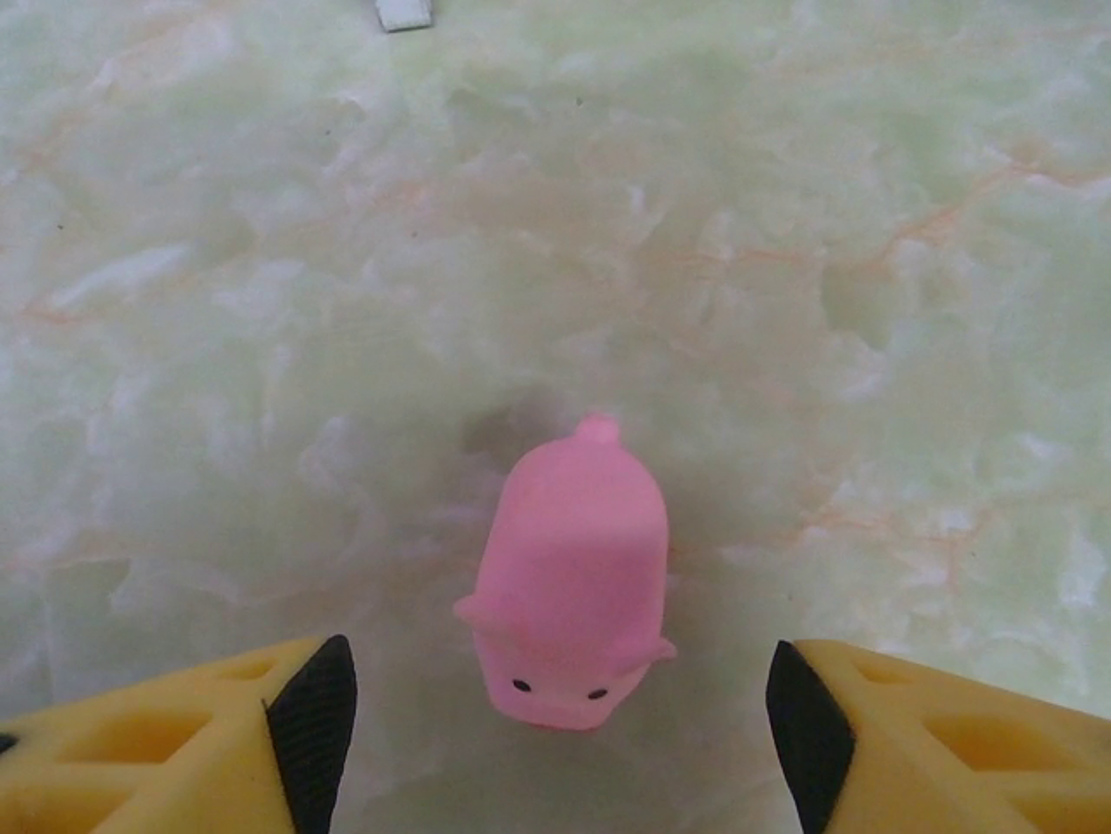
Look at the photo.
What does the pink pig toy at [565, 607] measure across? Answer: 30 millimeters
Along the viewing direction, how far away is the pink pig toy at [565, 607]? Answer: 100 millimeters
Roughly how long would you say the pink pig toy at [565, 607] is? Answer: 44 millimeters
